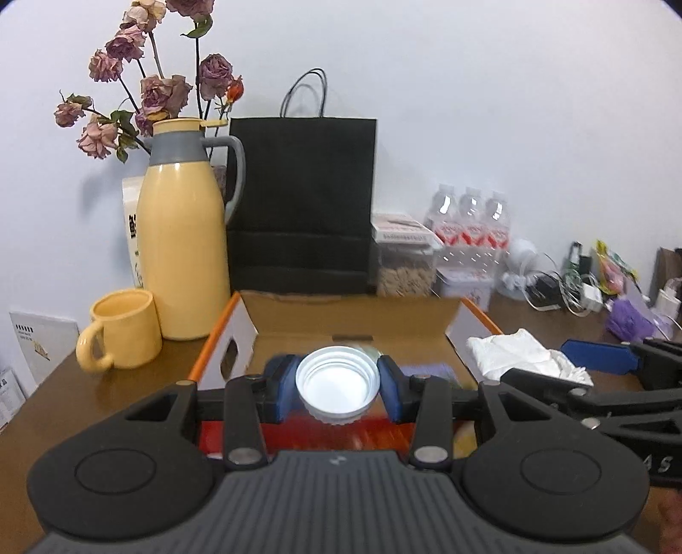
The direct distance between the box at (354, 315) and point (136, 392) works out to 308 millimeters.
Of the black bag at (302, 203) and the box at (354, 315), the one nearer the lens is the box.
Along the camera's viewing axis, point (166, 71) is 496 millimeters out.
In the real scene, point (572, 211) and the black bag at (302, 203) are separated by 673 millimeters, point to point.
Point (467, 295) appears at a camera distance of 561 millimeters.
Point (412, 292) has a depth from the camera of 558 millimeters.
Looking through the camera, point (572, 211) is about 642 millimeters away.
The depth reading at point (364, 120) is 463 millimeters.
